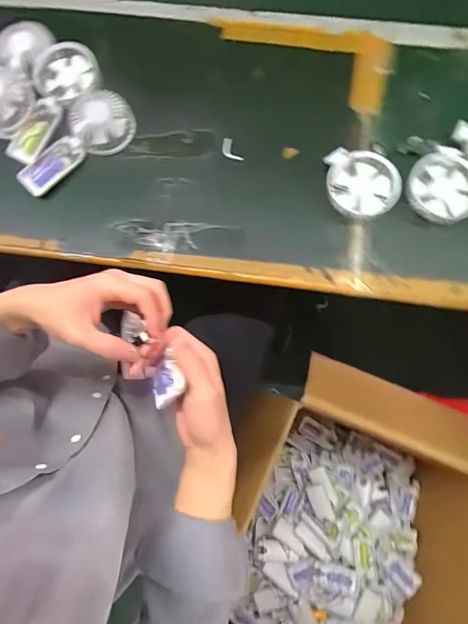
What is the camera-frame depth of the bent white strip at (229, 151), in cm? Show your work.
Edge pixels: (225, 137), (240, 162)
Physical size parallel to the image plane ≈ 4.2 cm
Size in pixels = √((240 - 225)² + (162 - 137)²) = 29 px
Focal length ≈ 390 px
Depth = focal length · physical size / size in pixels = 390 · 4.2 / 29 = 56.5 cm
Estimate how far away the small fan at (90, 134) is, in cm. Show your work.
Edge pixels: (16, 178), (132, 111)
Physical size parallel to the image plane ≈ 19.0 cm
Size in pixels = √((132 - 16)² + (178 - 111)²) = 134 px
Depth = focal length · physical size / size in pixels = 390 · 19.0 / 134 = 55.3 cm
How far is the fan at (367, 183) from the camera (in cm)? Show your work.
Edge pixels: (326, 183), (402, 183)
Physical size parallel to the image plane ≈ 10.6 cm
Size in pixels = 402 - 326 = 76 px
Depth = focal length · physical size / size in pixels = 390 · 10.6 / 76 = 54.4 cm
